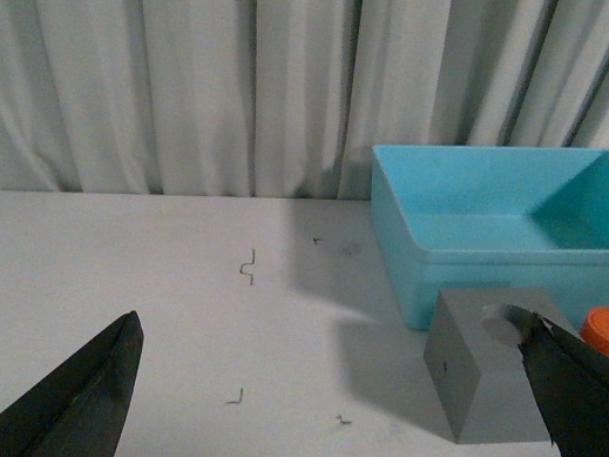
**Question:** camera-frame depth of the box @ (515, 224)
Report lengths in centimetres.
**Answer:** About 65.3 cm

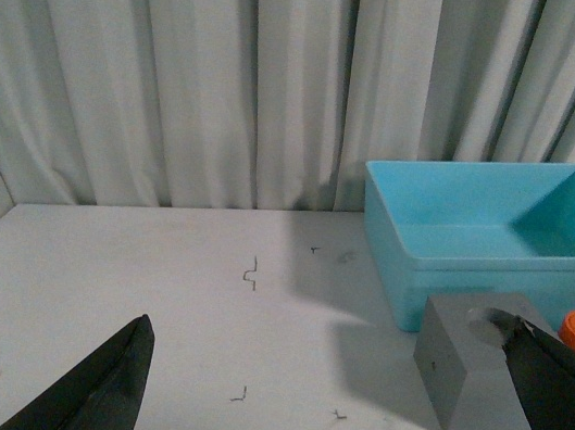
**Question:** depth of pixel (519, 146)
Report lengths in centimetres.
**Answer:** About 62.4 cm

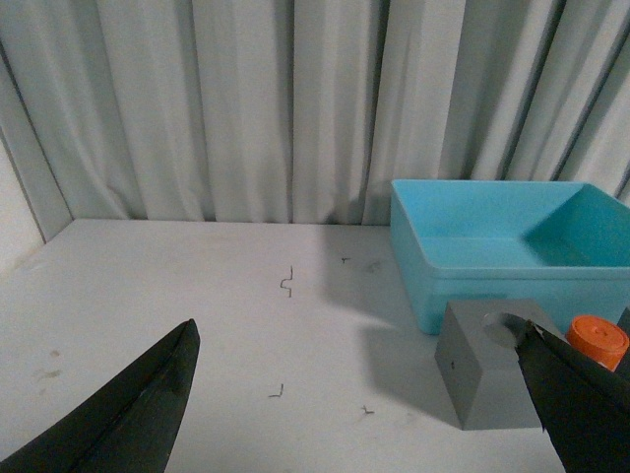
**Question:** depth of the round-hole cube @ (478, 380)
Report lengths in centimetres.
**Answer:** About 32.4 cm

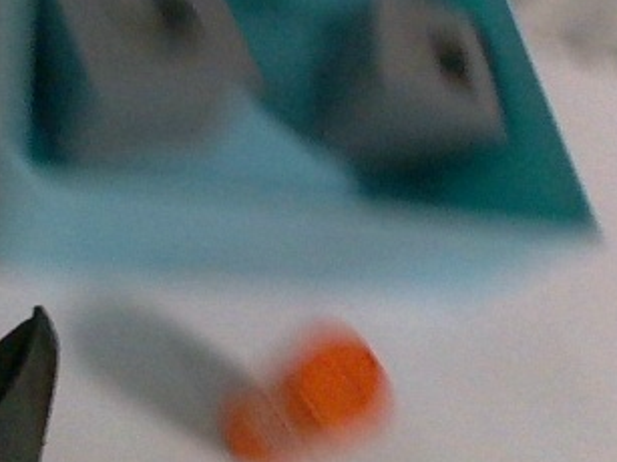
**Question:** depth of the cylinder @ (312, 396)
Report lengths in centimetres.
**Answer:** About 34.3 cm

